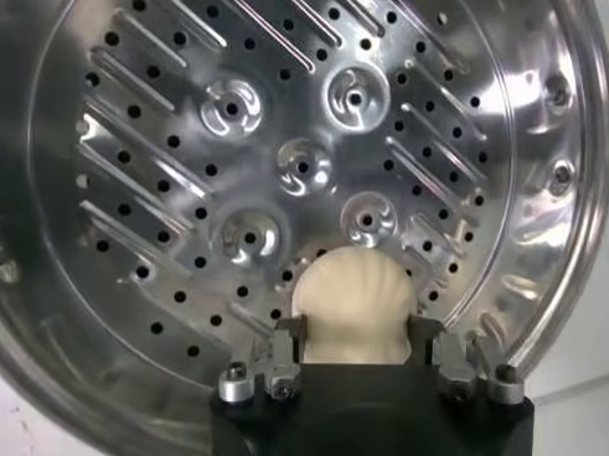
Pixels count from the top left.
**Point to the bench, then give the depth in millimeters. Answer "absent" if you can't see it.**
absent

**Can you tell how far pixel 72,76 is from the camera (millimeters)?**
244 mm.

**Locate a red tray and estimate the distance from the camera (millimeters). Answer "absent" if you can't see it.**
absent

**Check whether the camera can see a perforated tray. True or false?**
true

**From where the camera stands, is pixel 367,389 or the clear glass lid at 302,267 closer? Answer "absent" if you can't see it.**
absent

